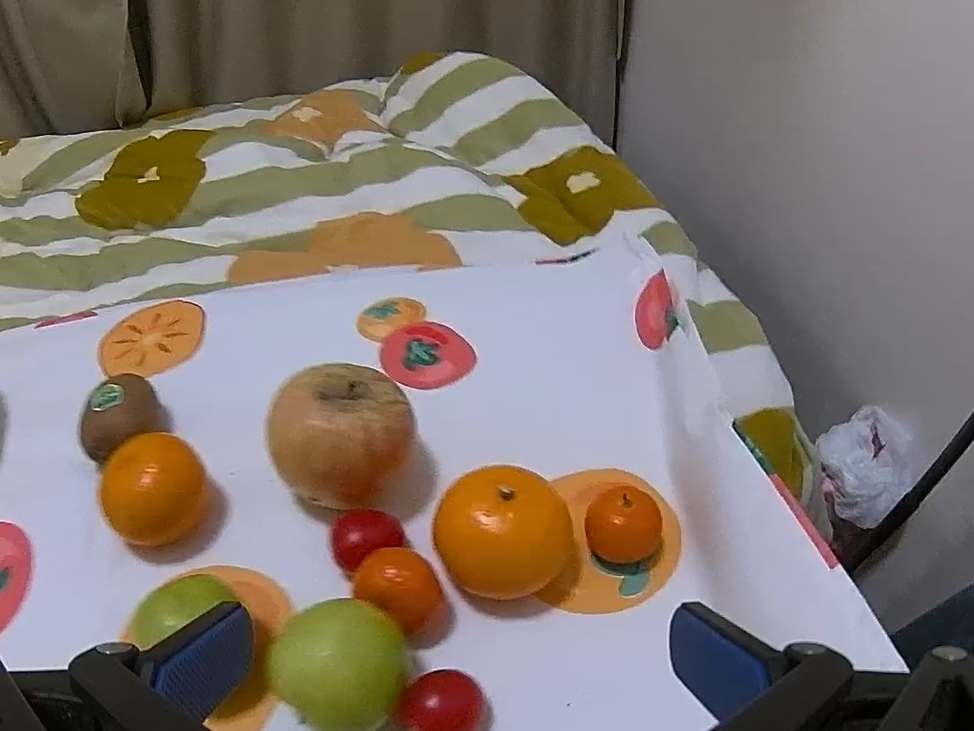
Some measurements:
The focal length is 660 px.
**A vertical partition drawn in the image halfway between the kiwi at (122, 406) and the orange at (501, 528) splits the picture in two. Which part holds the kiwi at (122, 406): right or left?**
Left.

**Of the cherry tomato at (443, 707) and the kiwi at (122, 406), how many sit further left in the photo than the kiwi at (122, 406): none or one?**
None.

**On a crowded shelf, which would be harder to squeeze into a gap, the orange at (501, 528) or the cherry tomato at (443, 707)?**
The orange.

**Suppose the photo is turned upside down. Does the kiwi at (122, 406) end up nearer the top than the cherry tomato at (443, 707)?**
No.

